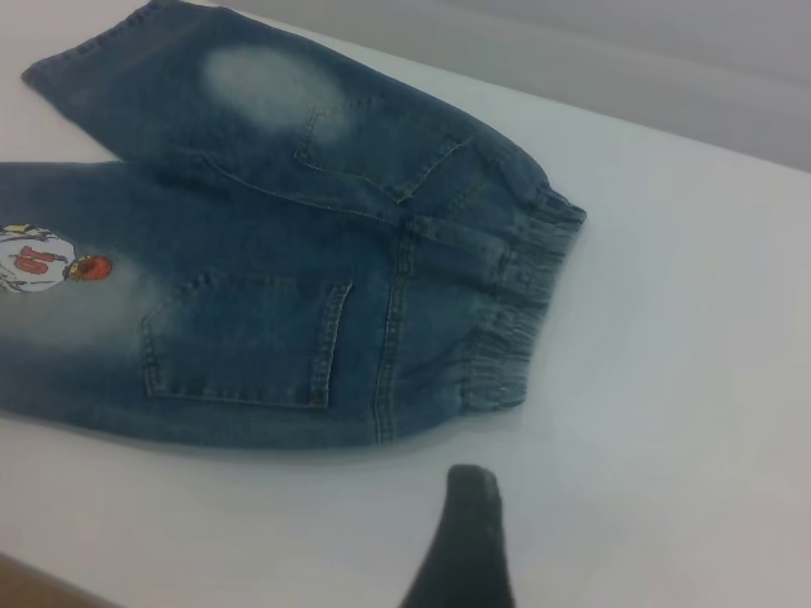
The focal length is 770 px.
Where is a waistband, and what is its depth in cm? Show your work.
Pixel: (520, 304)
Edge pixels: (494, 295), (545, 312)
Size in the image = √((545 − 494)² + (312 − 295)²) = 54 px
True size ≈ 4.0 cm
Distance from the camera = focal length × true size / size in the image = 770 × 4.0 / 54 = 57.0 cm
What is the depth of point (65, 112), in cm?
68.7
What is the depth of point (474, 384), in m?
0.533
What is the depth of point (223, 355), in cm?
52.2
